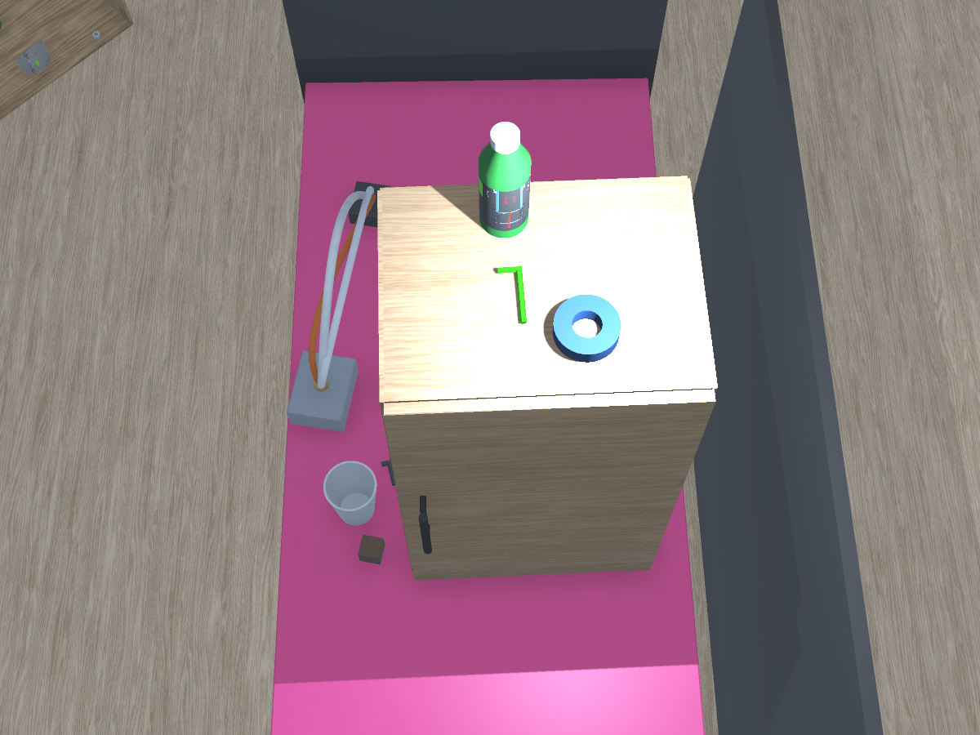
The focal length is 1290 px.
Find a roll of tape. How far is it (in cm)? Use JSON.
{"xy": [591, 312], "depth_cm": 135.6}
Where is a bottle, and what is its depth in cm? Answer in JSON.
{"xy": [504, 182], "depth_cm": 131.6}
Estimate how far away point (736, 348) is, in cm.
222.4
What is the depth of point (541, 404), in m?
1.329
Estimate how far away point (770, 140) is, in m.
1.939
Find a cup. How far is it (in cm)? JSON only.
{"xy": [351, 492], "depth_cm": 192.5}
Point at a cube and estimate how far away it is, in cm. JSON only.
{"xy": [371, 549], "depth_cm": 186.4}
